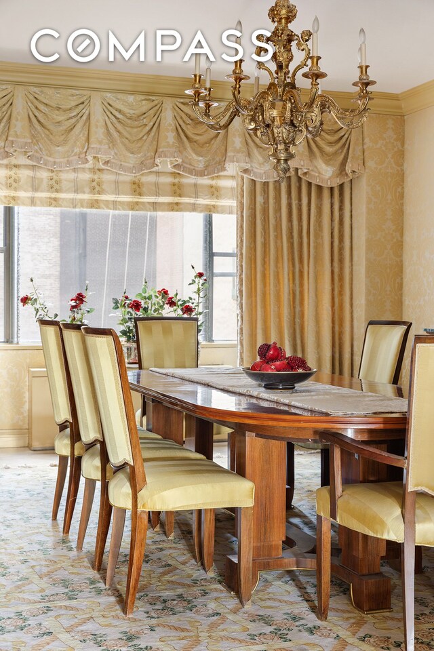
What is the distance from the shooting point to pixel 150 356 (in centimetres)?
465

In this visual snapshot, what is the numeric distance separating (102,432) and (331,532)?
4.67 ft

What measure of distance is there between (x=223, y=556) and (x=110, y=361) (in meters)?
1.17

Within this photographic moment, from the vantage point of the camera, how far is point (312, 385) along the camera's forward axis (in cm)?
342

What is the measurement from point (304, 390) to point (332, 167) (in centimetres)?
303

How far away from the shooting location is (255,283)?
19.0 feet

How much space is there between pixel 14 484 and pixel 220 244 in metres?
2.78

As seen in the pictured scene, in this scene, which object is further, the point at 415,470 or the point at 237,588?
the point at 237,588

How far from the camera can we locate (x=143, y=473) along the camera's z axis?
2586 millimetres

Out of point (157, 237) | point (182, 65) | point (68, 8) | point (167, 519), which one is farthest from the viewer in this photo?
point (157, 237)

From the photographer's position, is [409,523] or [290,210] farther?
[290,210]

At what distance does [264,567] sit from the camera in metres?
2.79

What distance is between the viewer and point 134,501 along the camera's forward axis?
257 cm

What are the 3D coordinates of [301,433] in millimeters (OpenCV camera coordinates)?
(291, 373, 2496)

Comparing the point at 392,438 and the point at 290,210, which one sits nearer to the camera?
the point at 392,438

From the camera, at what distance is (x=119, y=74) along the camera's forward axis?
5324 mm

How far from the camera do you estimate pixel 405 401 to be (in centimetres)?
285

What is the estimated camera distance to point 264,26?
4477mm

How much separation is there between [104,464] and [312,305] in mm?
3229

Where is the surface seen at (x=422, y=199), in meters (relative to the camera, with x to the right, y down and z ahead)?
(1.61, -0.99, 5.67)

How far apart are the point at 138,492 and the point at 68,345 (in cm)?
89

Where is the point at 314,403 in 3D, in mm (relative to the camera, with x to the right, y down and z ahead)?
(368, 294, 2736)

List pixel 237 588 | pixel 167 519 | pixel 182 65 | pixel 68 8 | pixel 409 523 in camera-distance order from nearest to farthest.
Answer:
pixel 409 523 < pixel 237 588 < pixel 167 519 < pixel 68 8 < pixel 182 65
